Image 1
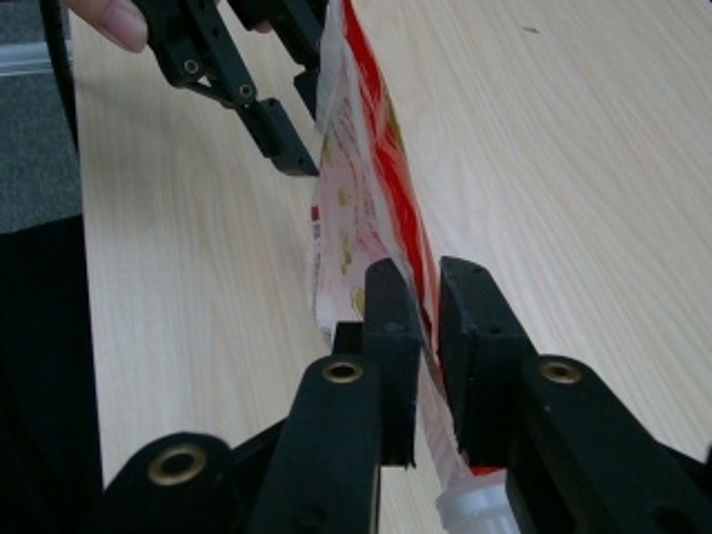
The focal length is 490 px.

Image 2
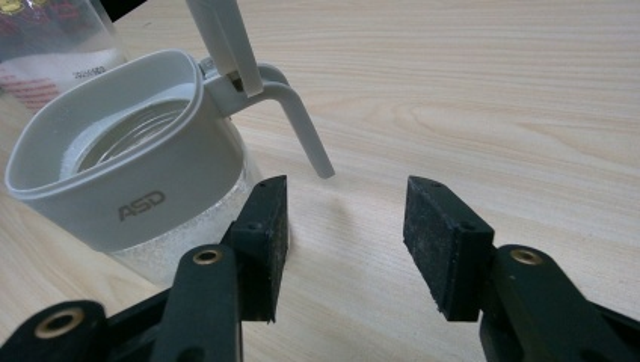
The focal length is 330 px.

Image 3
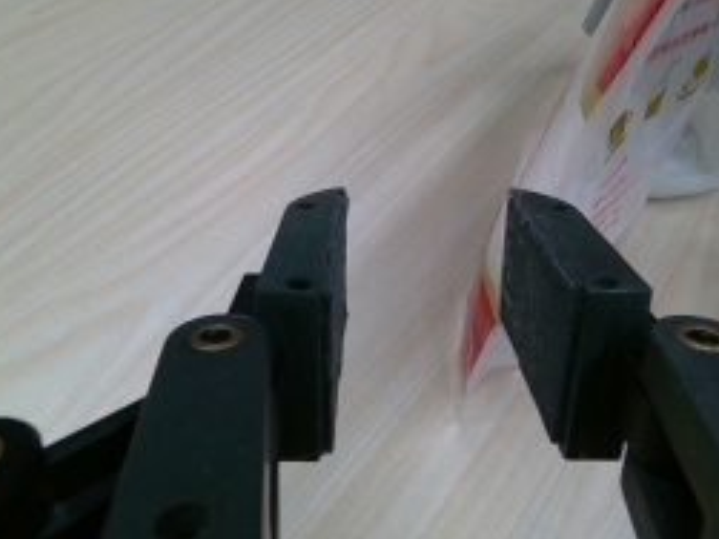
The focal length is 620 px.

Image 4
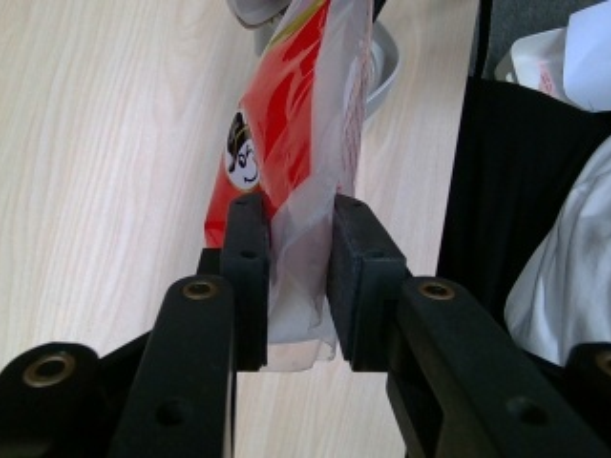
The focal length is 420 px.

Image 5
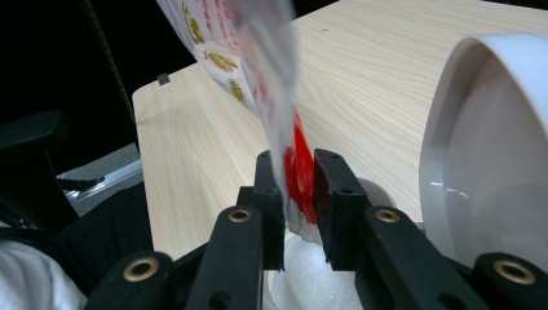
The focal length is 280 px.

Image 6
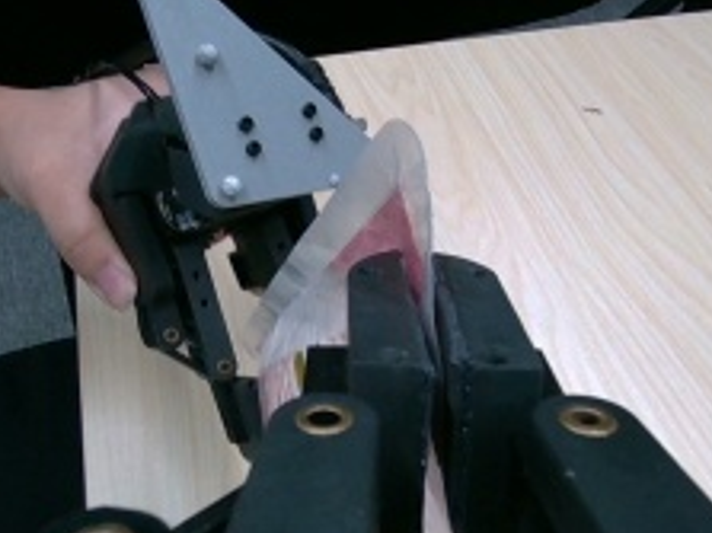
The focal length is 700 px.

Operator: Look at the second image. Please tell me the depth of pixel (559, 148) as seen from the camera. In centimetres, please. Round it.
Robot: 18 cm
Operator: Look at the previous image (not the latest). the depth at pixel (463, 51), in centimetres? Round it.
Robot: 8 cm
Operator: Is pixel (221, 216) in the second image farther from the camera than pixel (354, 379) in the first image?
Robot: yes
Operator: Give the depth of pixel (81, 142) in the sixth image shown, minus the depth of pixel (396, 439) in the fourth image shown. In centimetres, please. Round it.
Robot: -8 cm
